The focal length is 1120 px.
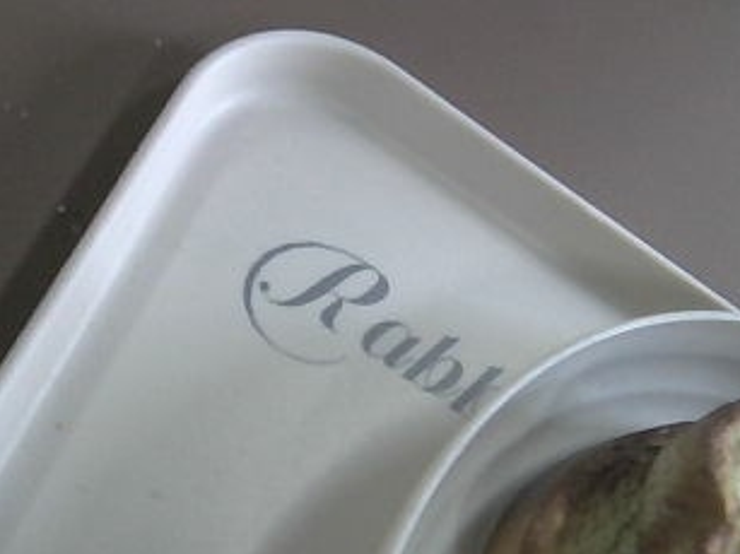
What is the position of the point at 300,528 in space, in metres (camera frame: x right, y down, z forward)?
(-0.012, 0.044, 0.195)

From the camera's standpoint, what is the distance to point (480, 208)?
242 millimetres

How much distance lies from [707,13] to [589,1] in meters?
0.040

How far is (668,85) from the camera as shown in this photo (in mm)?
292

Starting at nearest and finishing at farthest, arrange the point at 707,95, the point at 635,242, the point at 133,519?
the point at 133,519, the point at 635,242, the point at 707,95

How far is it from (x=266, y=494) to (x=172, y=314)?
36mm

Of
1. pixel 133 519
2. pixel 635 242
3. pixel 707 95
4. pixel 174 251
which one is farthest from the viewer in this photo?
pixel 707 95

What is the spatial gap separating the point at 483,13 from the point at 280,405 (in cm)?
11.6

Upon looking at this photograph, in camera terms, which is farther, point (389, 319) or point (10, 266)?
point (389, 319)

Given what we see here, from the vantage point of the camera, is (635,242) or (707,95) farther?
(707,95)

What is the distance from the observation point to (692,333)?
0.230 m

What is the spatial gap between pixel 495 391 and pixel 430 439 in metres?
0.020

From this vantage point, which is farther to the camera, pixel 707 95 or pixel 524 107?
pixel 707 95

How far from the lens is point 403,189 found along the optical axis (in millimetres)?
236

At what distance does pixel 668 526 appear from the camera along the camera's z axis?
18.8cm

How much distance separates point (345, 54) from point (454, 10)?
0.158 feet

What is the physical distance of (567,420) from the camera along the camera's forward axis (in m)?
0.221

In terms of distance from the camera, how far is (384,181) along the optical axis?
0.767 ft

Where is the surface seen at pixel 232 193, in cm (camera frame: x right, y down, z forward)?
(-2.6, -1.6, 21.4)

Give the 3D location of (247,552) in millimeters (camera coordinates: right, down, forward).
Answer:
(-21, 47, 189)

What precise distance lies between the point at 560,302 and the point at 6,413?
12.4 cm

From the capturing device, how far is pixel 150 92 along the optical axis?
216 mm

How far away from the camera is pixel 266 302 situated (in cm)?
20.9
